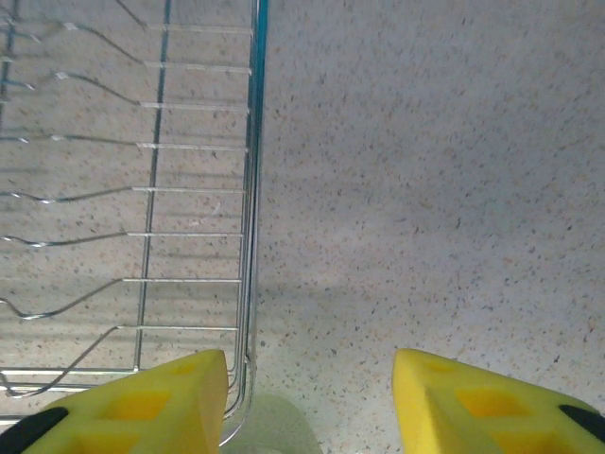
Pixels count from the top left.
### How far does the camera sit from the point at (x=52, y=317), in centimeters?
25.8

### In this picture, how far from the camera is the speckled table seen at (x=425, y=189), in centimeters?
28.1

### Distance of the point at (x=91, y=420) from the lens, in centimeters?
6.0

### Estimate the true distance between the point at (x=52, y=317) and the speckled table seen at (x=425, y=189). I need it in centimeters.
28.6

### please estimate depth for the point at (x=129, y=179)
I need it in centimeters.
27.5

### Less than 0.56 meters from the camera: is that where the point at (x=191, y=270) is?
yes

